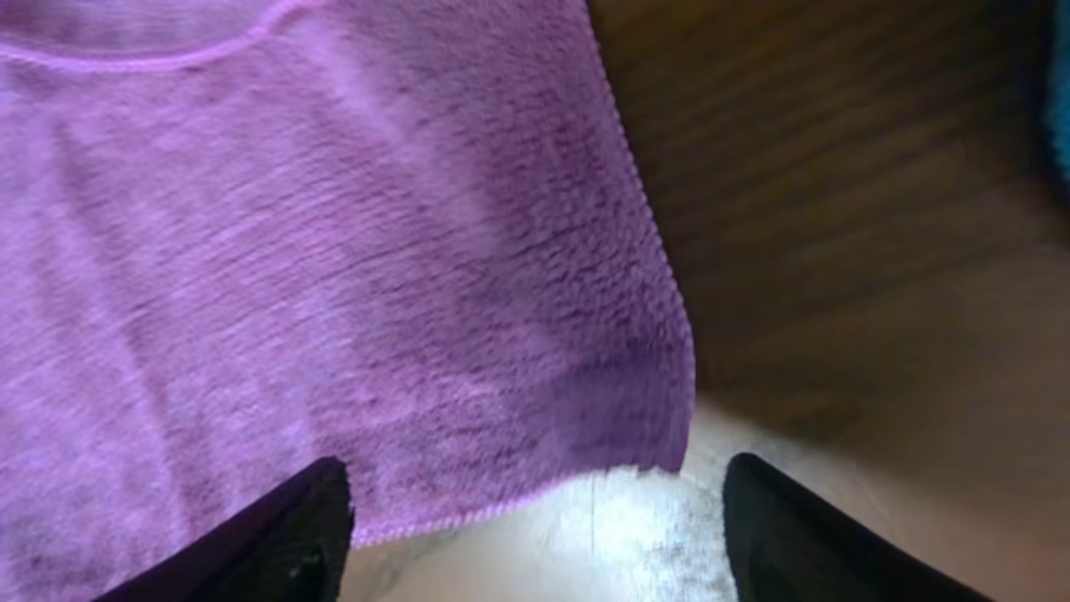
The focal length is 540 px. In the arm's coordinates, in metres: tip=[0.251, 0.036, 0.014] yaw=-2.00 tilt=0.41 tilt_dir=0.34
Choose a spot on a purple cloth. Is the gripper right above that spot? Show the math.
Purple cloth: at (331, 256)
Where the gripper would land: (566, 439)
Offset right in the picture: about -0.057 m
Offset up in the picture: about 0.040 m
Picture right, in the arm's axes = (cos(yaw), sin(yaw)) = (cos(-2.00), sin(-2.00)) = (-0.416, -0.909)
Picture up, in the arm's axes = (-sin(yaw), cos(yaw)) = (0.909, -0.416)
Move = offset right * picture right + offset up * picture up = -0.057 * (-0.416, -0.909) + 0.040 * (0.909, -0.416) = (0.060, 0.035) m
Goal = tip + move = (0.251, 0.036) + (0.060, 0.035) = (0.311, 0.071) m
Length of the move = sqrt(0.060^2 + 0.035^2) = 0.069 m
Lined up (within 0.02 m)? 0.069 >= 0.02, so no
